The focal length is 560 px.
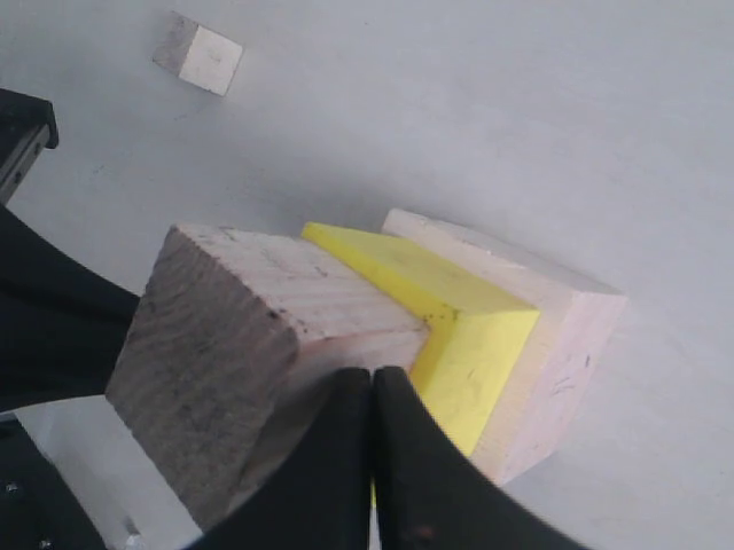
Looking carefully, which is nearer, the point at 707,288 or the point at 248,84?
the point at 707,288

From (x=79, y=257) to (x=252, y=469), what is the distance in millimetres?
490

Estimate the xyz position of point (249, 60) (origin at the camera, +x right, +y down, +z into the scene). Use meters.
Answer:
(-0.084, -0.142, 0.417)

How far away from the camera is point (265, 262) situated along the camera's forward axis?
0.450 feet

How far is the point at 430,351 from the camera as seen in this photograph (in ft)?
0.48

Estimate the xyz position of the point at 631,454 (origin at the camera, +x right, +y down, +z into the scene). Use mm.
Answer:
(114, 86, 245)

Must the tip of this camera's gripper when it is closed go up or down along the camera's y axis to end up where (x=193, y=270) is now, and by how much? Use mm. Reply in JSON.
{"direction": "up", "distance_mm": 30}

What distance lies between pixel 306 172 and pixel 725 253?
23.9 centimetres

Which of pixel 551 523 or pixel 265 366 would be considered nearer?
pixel 265 366

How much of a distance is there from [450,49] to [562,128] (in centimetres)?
8.3

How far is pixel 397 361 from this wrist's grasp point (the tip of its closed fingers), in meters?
0.02

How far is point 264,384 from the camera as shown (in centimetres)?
11.3

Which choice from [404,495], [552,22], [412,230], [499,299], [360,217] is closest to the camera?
[404,495]

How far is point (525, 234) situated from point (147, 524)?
0.37 meters

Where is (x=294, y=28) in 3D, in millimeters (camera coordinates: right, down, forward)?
(-48, -155, 392)

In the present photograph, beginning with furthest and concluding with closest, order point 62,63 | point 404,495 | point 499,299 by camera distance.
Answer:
point 62,63 → point 499,299 → point 404,495

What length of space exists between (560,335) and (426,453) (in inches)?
4.86

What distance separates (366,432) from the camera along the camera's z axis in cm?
9.2

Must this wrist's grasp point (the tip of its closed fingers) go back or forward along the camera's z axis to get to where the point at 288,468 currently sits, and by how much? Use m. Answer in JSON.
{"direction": "back", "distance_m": 0.041}

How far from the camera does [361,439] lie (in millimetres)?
88

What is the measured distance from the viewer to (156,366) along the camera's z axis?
0.438 ft

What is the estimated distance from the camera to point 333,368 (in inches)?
4.72

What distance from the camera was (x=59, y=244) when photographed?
1.854 feet

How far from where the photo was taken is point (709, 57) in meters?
0.24

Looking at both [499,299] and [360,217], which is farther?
[360,217]

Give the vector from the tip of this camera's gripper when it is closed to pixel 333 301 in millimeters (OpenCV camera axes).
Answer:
(-9, -22, 12)

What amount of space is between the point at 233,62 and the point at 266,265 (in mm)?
330
